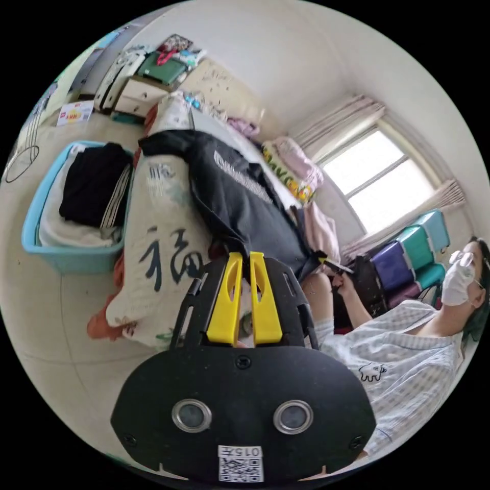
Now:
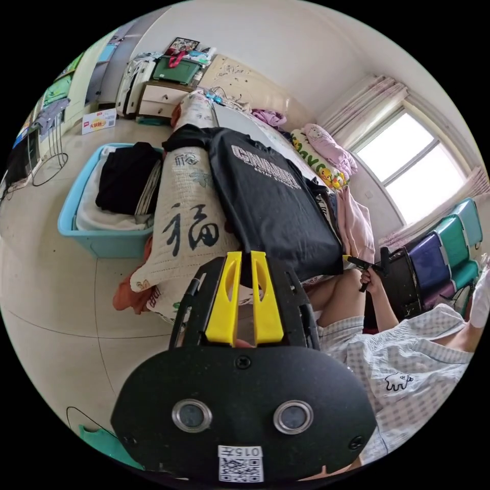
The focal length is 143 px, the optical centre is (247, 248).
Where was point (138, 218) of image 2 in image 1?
[104, 232]
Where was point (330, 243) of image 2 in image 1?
[301, 258]
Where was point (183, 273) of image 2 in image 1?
[168, 309]
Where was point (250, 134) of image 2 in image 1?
[227, 143]
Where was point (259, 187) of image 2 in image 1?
[236, 205]
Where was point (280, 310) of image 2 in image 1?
on the gripper
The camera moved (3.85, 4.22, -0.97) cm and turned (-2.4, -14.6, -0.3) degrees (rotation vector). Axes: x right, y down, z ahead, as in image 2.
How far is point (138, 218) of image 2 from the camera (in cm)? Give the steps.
In image 1: (104, 232)
Lens distortion: too large to triangulate
Depth ≈ 46.1 cm
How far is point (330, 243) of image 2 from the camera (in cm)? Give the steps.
In image 1: (301, 258)
Lens distortion: too large to triangulate
Depth ≈ 53.9 cm
